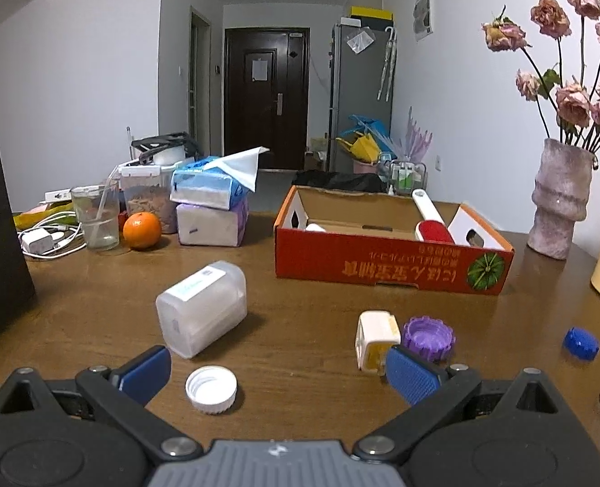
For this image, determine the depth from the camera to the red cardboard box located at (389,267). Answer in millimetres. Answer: around 417 mm
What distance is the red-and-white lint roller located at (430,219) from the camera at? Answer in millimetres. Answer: around 524 mm
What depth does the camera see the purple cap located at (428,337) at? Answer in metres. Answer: around 0.309 m
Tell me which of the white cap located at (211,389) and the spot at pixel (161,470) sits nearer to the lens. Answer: the spot at pixel (161,470)
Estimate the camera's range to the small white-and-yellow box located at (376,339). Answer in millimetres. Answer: around 272 mm
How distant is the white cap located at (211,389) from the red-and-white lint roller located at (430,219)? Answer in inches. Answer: around 16.9 in
